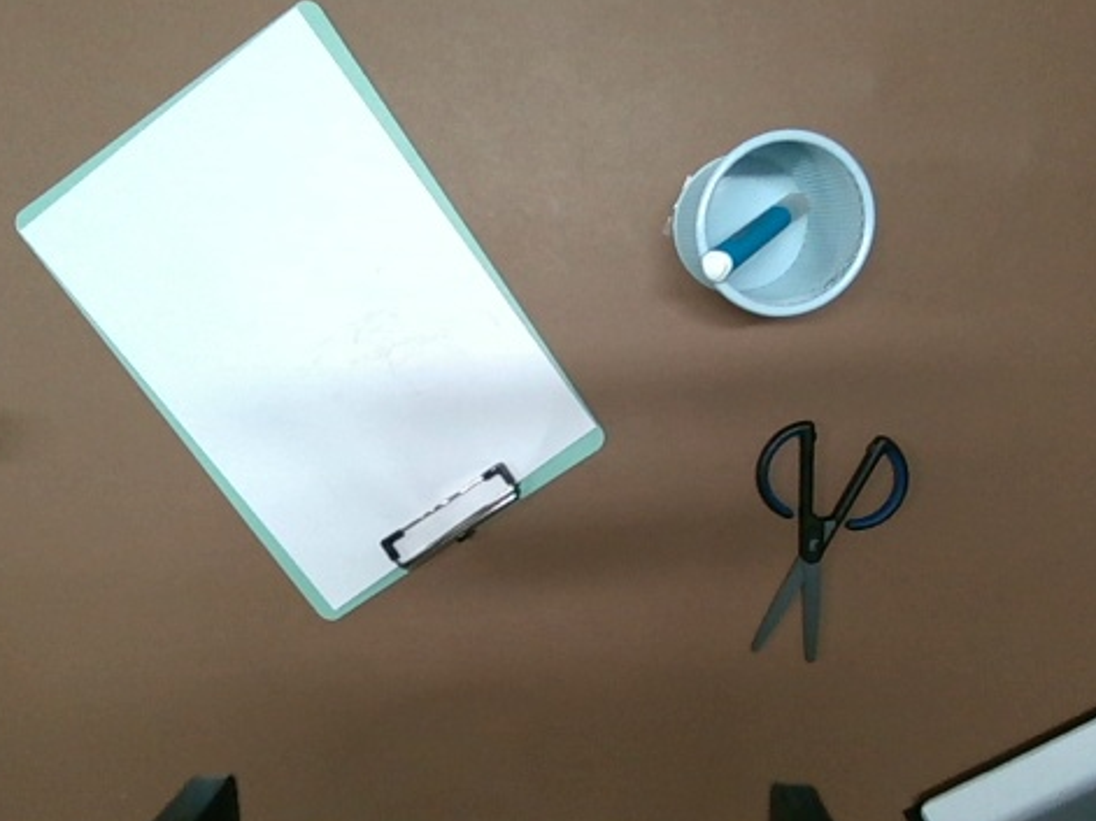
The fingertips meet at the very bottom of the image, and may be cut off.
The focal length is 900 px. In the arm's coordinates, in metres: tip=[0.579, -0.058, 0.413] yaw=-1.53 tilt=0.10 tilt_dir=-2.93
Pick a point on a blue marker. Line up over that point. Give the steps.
Blue marker: pixel (769, 224)
Where the gripper would land: (535, 434)
Offset right in the image ≈ 0.129 m
Offset up in the image ≈ 0.123 m
Image right, in the arm's axes = (cos(yaw), sin(yaw)) = (cos(-1.53), sin(-1.53)) = (0.041, -0.999)
Image up, in the arm's axes = (-sin(yaw), cos(yaw)) = (0.999, 0.041)
Move = offset right × image right + offset up × image up = 0.129 × (0.041, -0.999) + 0.123 × (0.999, 0.041) = (0.128, -0.124) m
Goal = tip + move = (0.579, -0.058) + (0.128, -0.124) = (0.707, -0.182) m
Distance to move = √(0.128² + (-0.124)²) = 0.178 m
Already lined up (within 0.02 m)? 0.178 ≥ 0.02, so no
